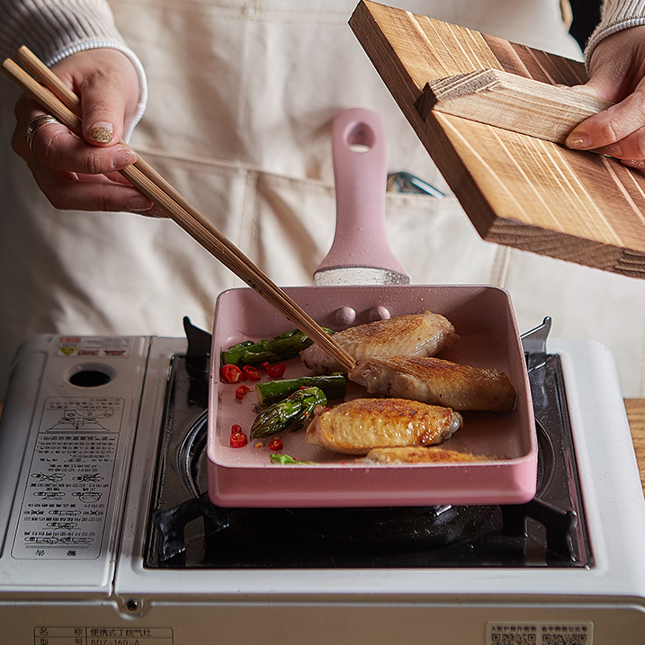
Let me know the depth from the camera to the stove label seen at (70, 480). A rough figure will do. about 71 cm
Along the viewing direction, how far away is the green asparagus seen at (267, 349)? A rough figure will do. about 75 cm
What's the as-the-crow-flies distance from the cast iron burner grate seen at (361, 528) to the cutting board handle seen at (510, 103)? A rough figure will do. about 23 cm
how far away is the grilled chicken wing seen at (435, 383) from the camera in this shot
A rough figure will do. about 70 cm
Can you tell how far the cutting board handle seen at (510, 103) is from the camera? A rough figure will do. about 64 cm
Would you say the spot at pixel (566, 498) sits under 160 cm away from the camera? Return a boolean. true
